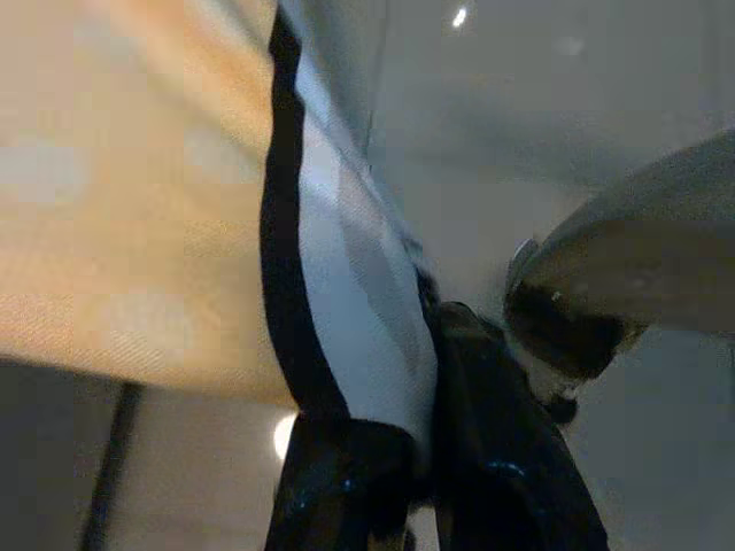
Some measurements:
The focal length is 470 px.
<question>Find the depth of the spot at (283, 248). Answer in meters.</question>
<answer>0.070 m</answer>
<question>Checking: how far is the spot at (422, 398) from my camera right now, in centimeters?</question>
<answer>6.6 cm</answer>
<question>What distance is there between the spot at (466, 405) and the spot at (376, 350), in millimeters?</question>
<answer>14 mm</answer>
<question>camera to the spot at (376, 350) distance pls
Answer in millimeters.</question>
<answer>66 mm</answer>
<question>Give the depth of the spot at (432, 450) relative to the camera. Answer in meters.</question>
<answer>0.064 m</answer>
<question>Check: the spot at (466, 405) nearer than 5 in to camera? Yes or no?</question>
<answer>Yes</answer>
